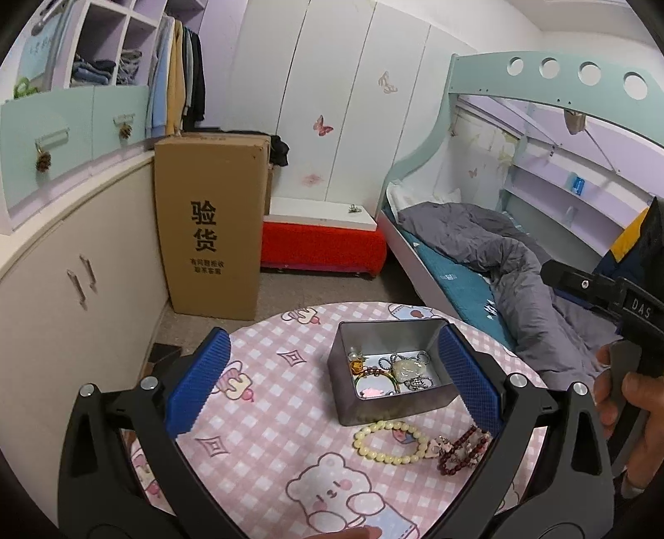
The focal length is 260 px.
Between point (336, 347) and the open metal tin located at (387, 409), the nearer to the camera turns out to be the open metal tin located at (387, 409).
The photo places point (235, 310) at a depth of one hundred eighteen centimetres.
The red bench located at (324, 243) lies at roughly one hundred forty-five centimetres from the camera.
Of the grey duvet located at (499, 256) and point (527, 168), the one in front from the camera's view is the grey duvet located at (499, 256).
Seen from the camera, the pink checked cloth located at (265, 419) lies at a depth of twenty-two centimetres.
